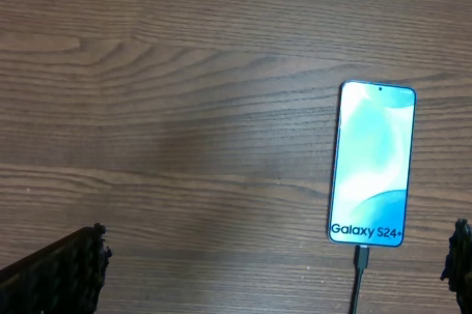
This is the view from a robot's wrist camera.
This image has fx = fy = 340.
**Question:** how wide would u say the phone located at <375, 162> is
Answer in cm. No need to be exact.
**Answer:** The real width of the phone located at <375, 162> is roughly 7 cm.

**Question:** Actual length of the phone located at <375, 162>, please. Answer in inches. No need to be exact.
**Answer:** Tip to tip, the phone located at <375, 162> measures about 6 in.

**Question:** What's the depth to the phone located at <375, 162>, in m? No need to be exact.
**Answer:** The phone located at <375, 162> appears at a camera distance of 0.33 m.

